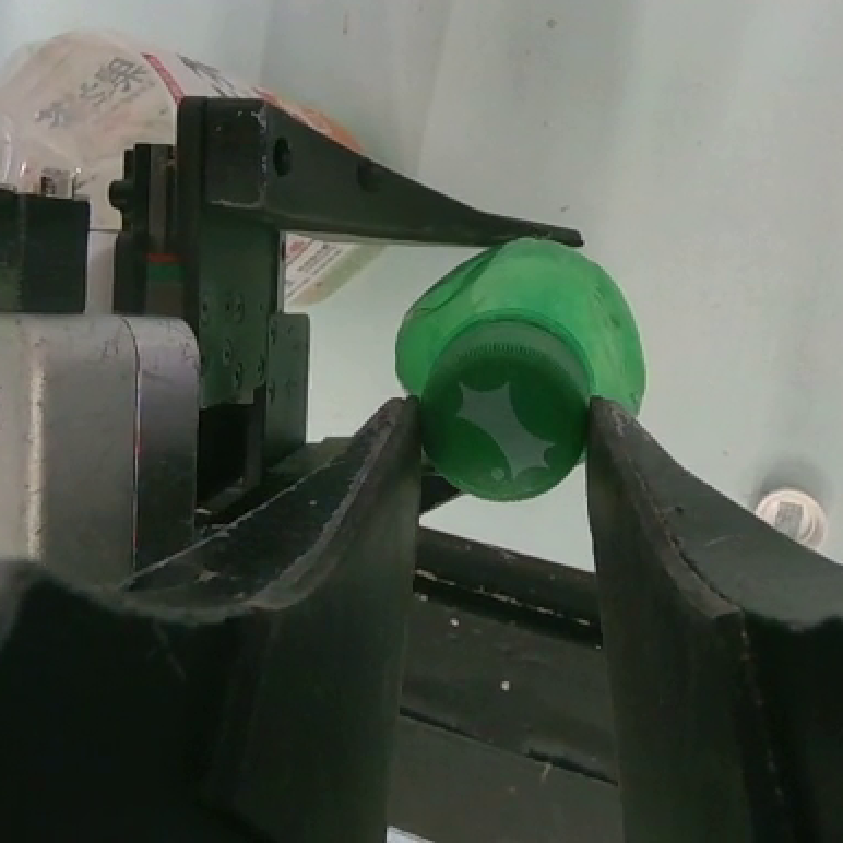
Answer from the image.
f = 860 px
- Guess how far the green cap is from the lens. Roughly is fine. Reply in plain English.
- The range from the camera to the green cap is 149 mm.
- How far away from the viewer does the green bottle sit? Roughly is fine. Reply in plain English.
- Relative to the camera, the green bottle sits at a depth of 152 mm.
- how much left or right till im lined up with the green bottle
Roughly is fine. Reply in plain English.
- The horizontal offset in the image from the tool tip to the green bottle is 4 mm right.
